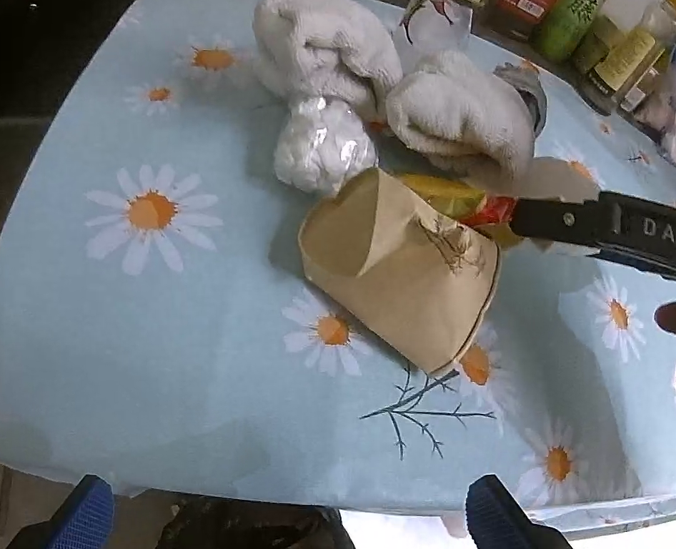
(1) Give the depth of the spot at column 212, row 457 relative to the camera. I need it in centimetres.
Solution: 15.6
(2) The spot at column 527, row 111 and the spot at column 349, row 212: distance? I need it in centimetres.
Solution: 12.7
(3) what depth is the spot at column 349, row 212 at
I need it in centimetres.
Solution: 17.6
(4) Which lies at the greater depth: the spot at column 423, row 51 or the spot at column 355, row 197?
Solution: spot at column 423, row 51
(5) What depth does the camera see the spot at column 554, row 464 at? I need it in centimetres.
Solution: 20.2
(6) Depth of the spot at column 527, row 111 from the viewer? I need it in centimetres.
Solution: 21.7
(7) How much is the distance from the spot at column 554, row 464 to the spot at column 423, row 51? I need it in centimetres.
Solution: 28.3
